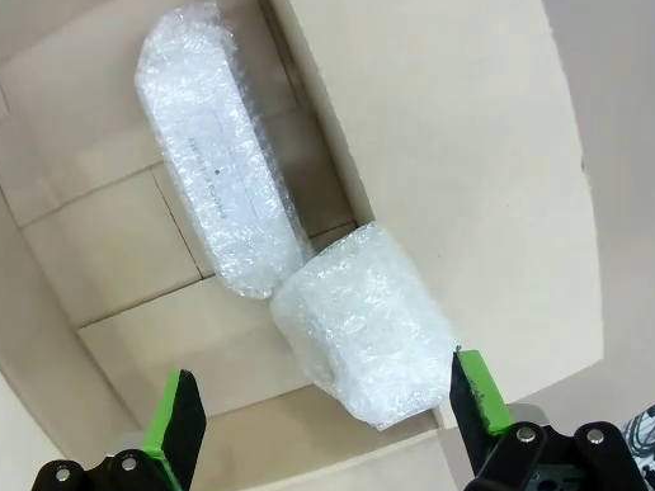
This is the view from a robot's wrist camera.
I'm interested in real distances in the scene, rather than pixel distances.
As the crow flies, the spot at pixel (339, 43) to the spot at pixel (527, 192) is 122 mm.
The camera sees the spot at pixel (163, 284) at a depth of 338 mm.
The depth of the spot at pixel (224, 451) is 339 mm.
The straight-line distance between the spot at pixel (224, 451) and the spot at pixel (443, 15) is 340 mm.
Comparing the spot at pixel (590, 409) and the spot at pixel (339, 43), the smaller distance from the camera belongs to the spot at pixel (339, 43).
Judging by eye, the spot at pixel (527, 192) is 227 mm from the camera.
